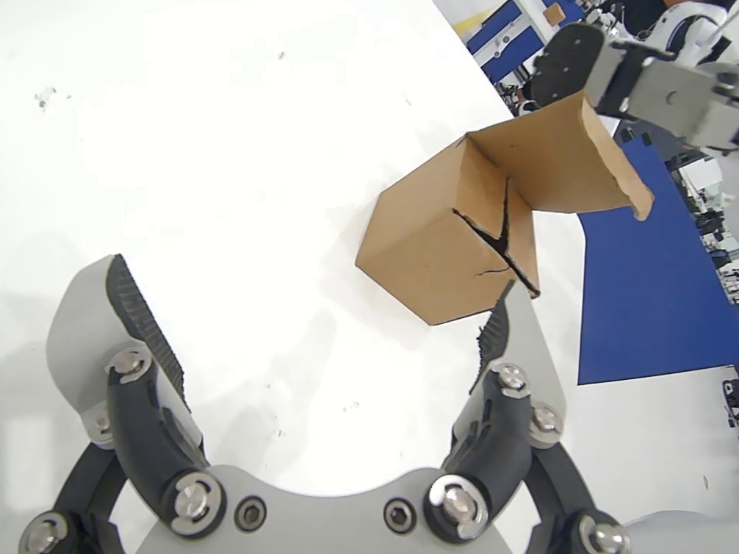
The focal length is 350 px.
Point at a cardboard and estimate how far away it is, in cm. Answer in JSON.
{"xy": [451, 232], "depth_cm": 19.4}
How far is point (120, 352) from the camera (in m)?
0.076
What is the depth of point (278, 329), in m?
0.189
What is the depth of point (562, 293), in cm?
44.6
